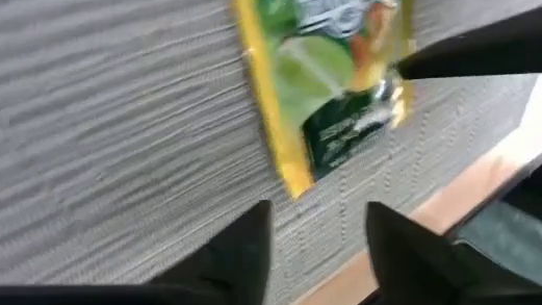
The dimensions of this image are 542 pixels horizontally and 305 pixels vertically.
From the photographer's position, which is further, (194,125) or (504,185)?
(504,185)

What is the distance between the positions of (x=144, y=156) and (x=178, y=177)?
0.013 metres

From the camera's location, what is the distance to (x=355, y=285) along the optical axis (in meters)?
0.209

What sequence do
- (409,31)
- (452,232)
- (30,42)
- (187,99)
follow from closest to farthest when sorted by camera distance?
(30,42), (187,99), (409,31), (452,232)

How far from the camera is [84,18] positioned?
71 millimetres

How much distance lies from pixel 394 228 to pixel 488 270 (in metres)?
0.023

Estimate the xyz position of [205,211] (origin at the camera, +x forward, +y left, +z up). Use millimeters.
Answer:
(113, 22, -20)

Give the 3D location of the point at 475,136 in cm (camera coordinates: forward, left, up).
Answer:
(20.8, -13.3, 1.0)

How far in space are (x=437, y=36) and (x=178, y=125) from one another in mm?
115

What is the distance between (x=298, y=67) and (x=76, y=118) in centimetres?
6.2

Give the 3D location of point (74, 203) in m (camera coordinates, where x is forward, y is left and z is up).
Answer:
(0.088, 0.049, -0.013)

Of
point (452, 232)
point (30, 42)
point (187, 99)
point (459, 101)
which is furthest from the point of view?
point (452, 232)

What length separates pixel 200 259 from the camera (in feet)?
0.221

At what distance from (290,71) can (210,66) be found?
0.086 ft

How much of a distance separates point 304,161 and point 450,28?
89 mm

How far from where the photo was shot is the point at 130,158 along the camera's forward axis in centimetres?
9.0

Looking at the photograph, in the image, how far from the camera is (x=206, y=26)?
85 millimetres

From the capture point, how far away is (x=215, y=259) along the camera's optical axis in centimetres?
6.7

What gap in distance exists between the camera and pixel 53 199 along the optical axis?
8.4cm

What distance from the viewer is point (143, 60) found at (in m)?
0.081

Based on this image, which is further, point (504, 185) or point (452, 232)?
point (504, 185)

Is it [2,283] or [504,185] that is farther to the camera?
[504,185]

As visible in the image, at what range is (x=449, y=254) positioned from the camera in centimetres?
6.7
